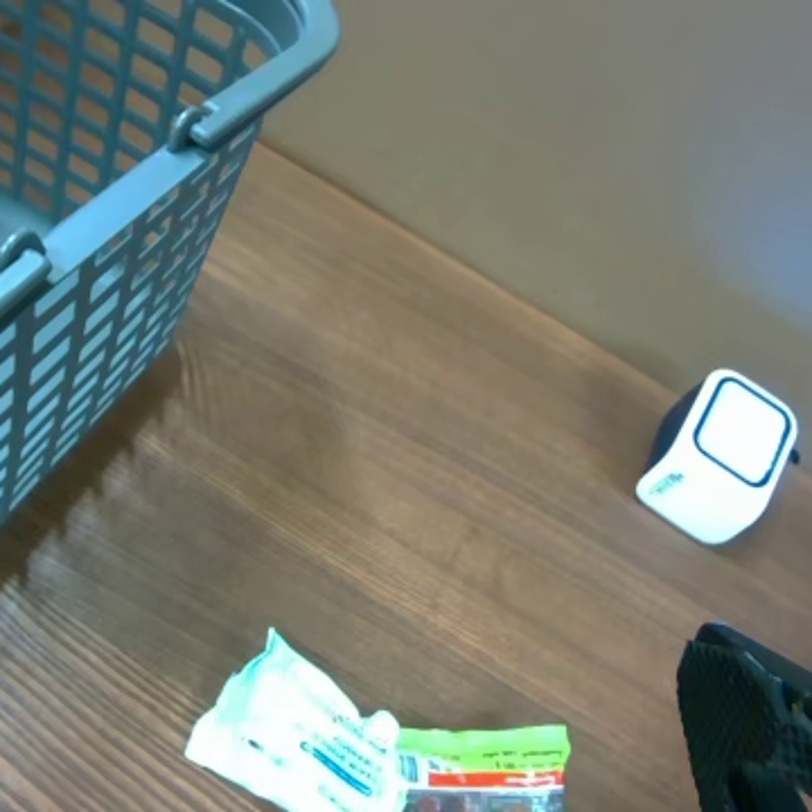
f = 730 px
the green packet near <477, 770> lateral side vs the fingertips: right
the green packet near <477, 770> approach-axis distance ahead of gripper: 8.6 inches
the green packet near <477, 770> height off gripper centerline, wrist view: 12.0 inches down
